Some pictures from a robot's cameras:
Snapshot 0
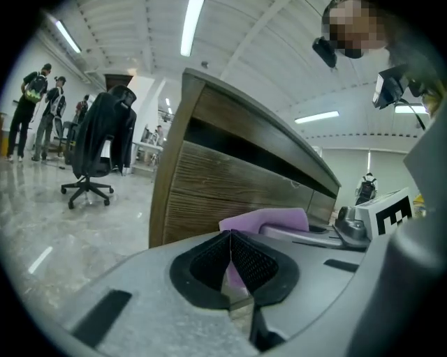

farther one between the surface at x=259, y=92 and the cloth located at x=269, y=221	surface at x=259, y=92
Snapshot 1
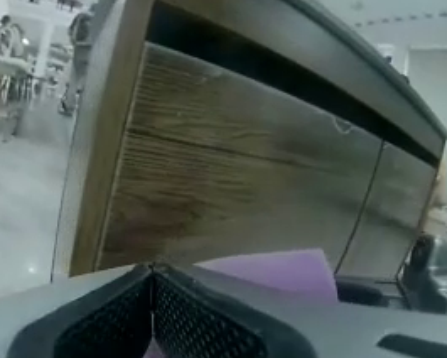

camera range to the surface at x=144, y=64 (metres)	0.15
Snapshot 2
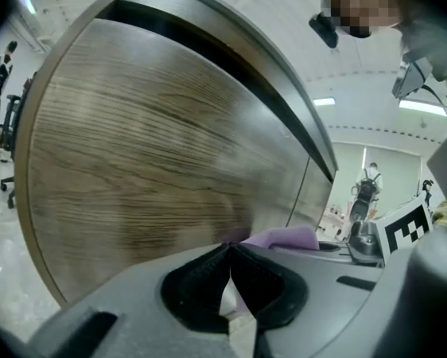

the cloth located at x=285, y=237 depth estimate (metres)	0.13
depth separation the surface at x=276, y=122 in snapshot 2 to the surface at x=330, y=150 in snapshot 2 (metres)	0.16
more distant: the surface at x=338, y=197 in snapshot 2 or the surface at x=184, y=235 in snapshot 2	surface at x=338, y=197 in snapshot 2
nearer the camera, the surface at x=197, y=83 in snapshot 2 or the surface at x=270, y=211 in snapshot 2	surface at x=197, y=83 in snapshot 2
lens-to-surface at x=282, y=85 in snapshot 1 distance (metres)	0.23
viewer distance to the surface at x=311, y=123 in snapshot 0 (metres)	2.54
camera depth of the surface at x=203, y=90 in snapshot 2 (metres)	0.08
